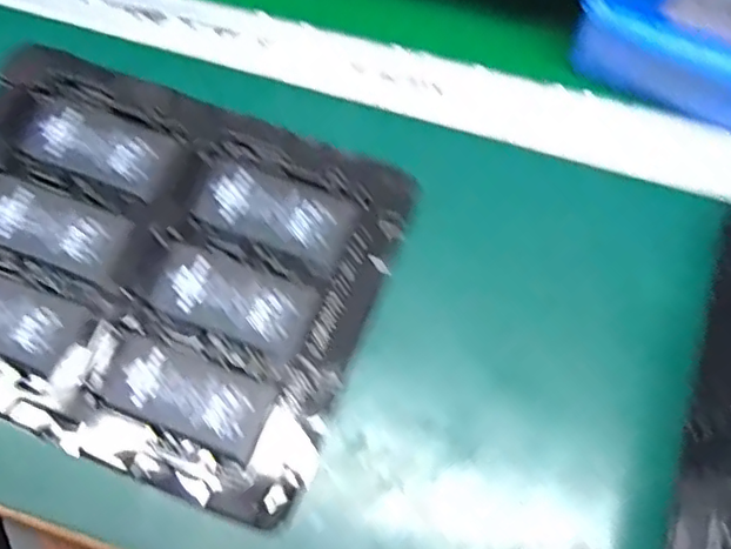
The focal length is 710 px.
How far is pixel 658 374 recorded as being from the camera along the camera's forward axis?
40.7 cm

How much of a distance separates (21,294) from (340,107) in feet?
0.722

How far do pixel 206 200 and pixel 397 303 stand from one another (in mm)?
126

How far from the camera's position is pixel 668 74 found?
0.430 metres

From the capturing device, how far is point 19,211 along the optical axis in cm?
41.2

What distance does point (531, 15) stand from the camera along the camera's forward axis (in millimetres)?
519

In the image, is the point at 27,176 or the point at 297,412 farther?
the point at 27,176

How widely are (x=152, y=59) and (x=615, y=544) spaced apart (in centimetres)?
39.2

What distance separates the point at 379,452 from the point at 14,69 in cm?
33.0

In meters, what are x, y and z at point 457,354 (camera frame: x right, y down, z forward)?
(0.052, 0.046, 0.410)

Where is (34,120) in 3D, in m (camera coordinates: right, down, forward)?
(-0.202, -0.094, 0.425)

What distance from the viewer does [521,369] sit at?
0.413 meters

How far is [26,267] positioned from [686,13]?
15.18 inches

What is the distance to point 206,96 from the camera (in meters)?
0.444

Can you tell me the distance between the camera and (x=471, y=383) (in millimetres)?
408

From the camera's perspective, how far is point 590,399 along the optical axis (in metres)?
0.408

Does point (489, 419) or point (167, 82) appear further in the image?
point (167, 82)

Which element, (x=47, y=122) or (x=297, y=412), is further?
(x=47, y=122)

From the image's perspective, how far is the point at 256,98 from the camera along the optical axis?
1.467 ft

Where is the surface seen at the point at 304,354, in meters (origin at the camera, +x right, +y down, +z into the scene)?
(-0.033, 0.044, 0.387)

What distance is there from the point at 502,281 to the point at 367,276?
78 millimetres
